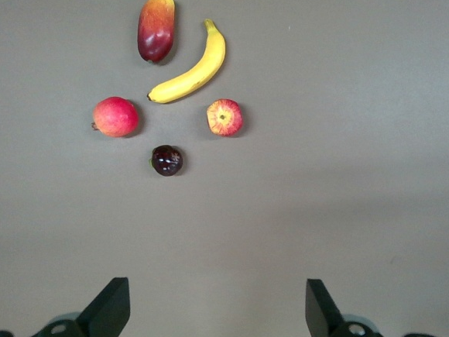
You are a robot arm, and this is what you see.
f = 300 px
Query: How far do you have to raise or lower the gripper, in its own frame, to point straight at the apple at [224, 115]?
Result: 14.7 centimetres up.
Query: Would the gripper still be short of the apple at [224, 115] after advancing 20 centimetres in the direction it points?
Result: Yes.
